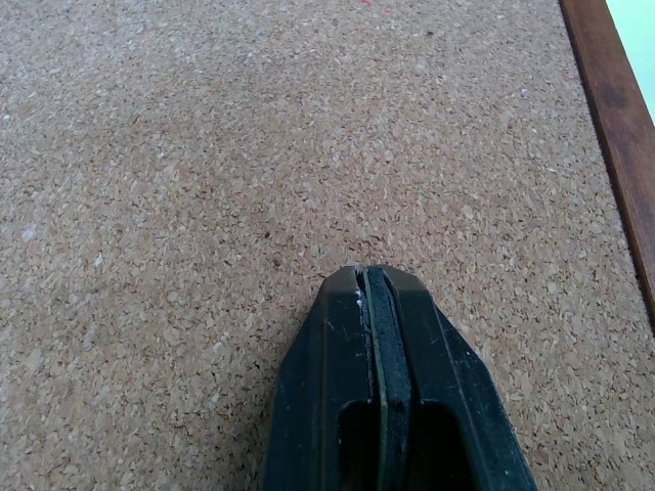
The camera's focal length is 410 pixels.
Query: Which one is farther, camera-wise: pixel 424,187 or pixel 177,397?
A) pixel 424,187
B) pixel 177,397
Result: A)
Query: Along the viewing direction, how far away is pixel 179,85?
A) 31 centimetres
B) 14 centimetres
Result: B)
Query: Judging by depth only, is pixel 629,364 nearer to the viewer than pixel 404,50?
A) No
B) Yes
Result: B)
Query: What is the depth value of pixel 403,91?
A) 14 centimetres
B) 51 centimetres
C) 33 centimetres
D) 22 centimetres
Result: A)
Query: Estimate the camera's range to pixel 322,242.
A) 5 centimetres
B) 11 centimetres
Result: B)
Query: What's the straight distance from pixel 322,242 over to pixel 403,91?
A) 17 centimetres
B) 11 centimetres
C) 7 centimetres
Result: C)
